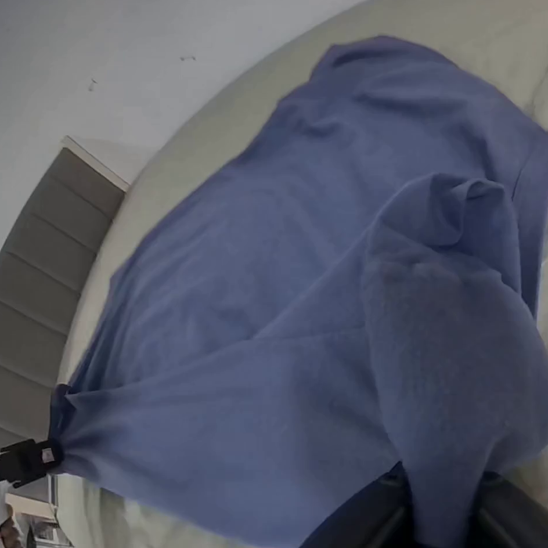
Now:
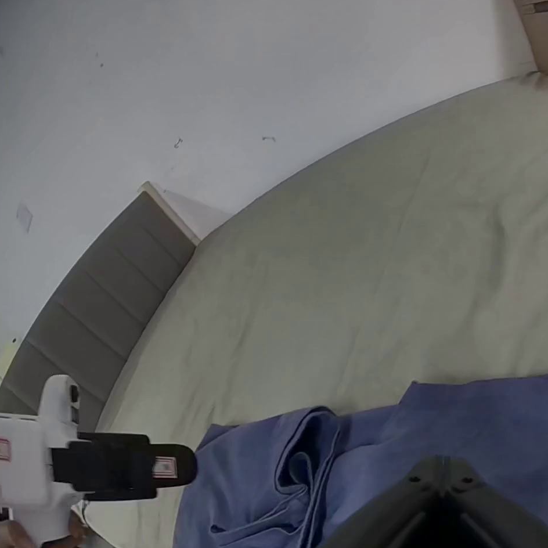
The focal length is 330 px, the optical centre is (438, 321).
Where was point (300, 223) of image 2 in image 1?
[215, 144]
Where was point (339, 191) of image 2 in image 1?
[259, 99]
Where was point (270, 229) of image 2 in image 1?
[186, 158]
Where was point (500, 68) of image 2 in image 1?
out of view
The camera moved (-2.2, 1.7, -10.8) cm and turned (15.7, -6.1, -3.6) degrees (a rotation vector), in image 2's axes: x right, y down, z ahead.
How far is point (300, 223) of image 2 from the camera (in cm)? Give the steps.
Same point in image 1: (215, 144)
Lens distortion: too large to triangulate
Estimated depth ~ 63.7 cm
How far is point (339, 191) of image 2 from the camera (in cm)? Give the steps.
Same point in image 1: (259, 99)
Lens distortion: too large to triangulate
Estimated depth ~ 65.8 cm
